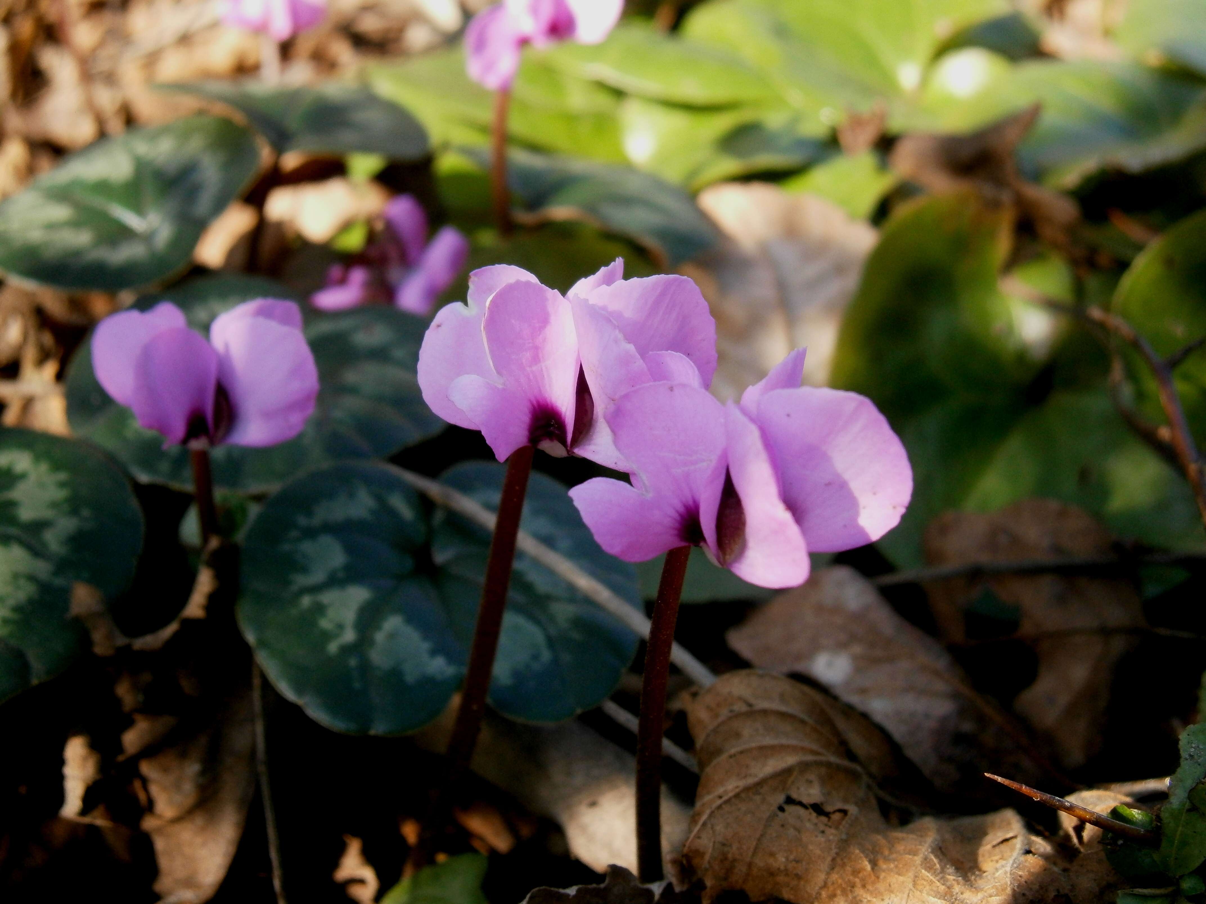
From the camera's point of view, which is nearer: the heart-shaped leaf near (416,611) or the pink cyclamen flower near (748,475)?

The pink cyclamen flower sits closer.

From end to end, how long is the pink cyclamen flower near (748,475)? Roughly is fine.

It's about 23 mm long.

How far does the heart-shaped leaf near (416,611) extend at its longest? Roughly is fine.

It comes to about 39 mm.

